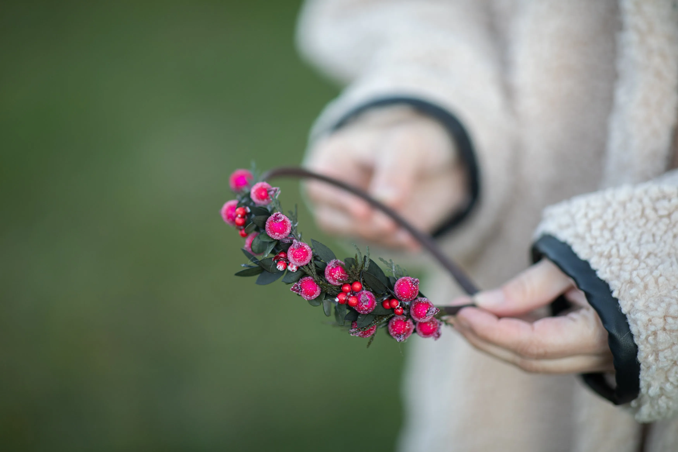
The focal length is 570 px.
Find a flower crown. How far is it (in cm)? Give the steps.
Location: (323, 269)
Endpoints: (225, 204), (436, 338)
Size in pixels = sqrt((436 - 225)^2 + (338 - 204)^2) = 250 px
Physical size ≈ 13.0 cm
Distance from the camera = focal length * physical size / size in pixels = 570 * 13.0 / 250 = 29.6 cm
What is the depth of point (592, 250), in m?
0.316
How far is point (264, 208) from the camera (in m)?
0.301
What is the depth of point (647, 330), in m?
0.298
